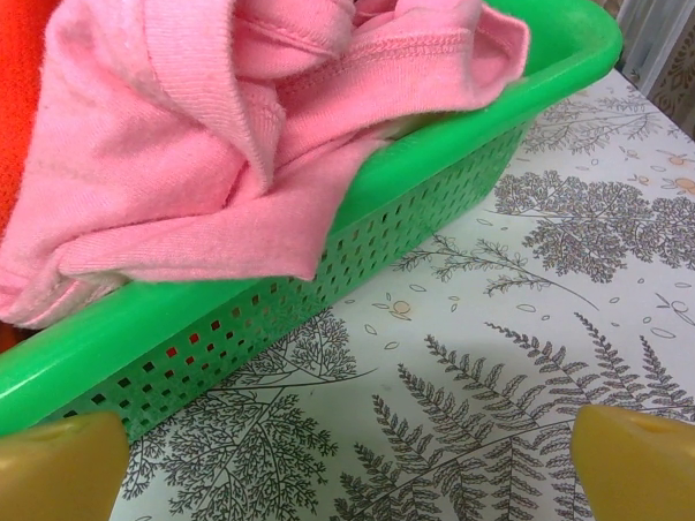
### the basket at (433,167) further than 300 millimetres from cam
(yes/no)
no

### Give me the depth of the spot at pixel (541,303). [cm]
about 21.3 centimetres

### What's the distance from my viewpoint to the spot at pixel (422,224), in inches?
about 8.1 inches

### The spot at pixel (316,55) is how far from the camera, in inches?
about 3.8 inches

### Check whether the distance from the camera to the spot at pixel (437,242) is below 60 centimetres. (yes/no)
yes

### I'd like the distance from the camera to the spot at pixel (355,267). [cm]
about 18.9 centimetres

